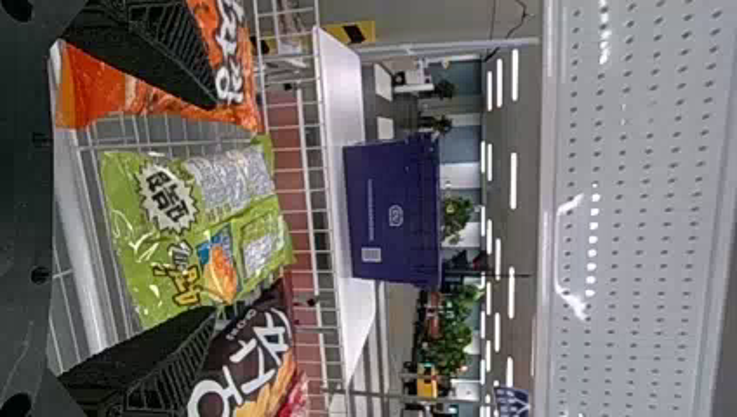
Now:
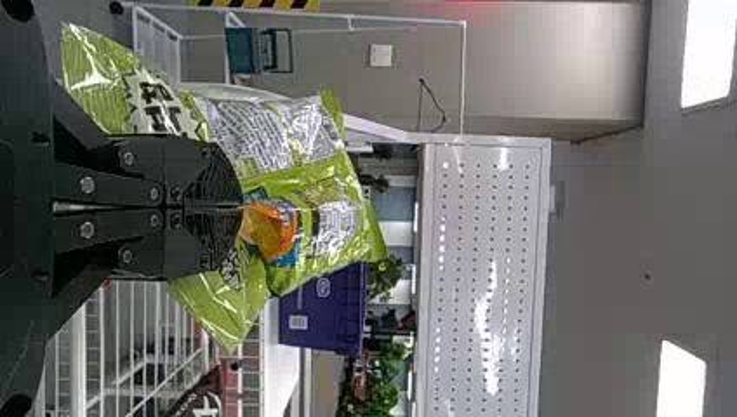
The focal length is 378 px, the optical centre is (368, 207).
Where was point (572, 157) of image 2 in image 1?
hidden
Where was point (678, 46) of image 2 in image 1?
out of view
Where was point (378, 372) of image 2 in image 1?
[450, 313]
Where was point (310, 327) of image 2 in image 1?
[384, 259]
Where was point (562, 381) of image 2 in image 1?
hidden
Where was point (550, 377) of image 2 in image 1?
hidden
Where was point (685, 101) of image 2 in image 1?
out of view
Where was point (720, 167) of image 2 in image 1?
out of view
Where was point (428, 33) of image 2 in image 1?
out of view
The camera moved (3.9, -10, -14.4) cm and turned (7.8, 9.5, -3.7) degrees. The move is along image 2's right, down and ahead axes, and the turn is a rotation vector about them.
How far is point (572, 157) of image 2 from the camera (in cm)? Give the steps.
Match in image 1: hidden, so can't triangulate
Estimated depth ≈ 289.3 cm
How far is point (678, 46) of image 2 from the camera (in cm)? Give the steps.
Match in image 1: out of view, so can't triangulate
Estimated depth ≈ 189.2 cm
